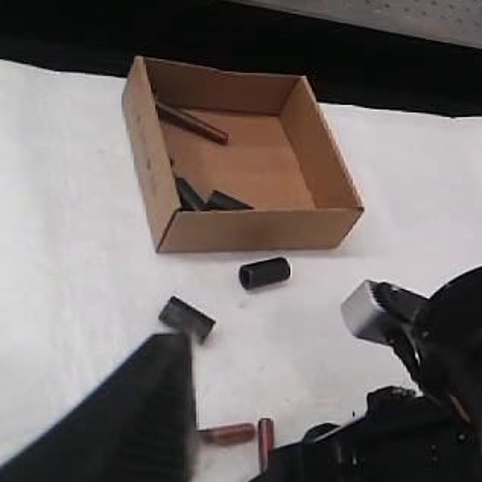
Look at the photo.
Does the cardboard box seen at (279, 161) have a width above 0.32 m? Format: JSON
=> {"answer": false}
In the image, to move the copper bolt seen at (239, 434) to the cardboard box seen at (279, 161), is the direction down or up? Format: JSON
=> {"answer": "up"}
